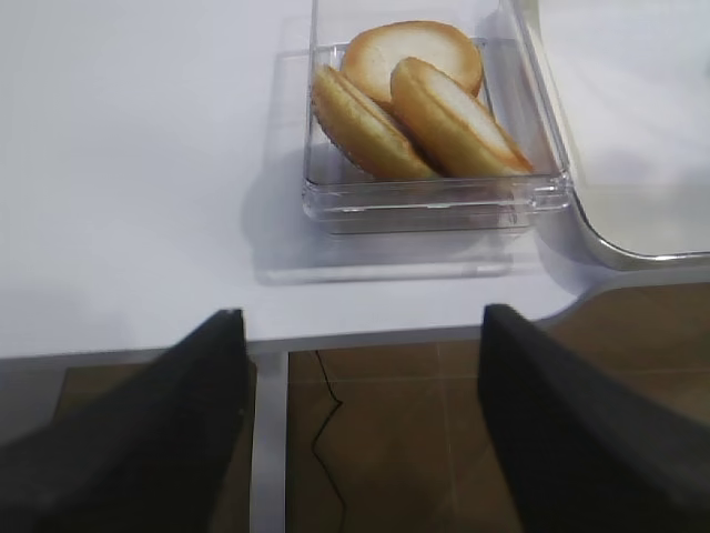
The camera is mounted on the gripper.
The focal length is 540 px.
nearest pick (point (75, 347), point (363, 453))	point (75, 347)
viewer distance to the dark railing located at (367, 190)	no dark railing visible
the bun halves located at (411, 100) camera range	28.7 cm
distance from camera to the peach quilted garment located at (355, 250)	no peach quilted garment in this image
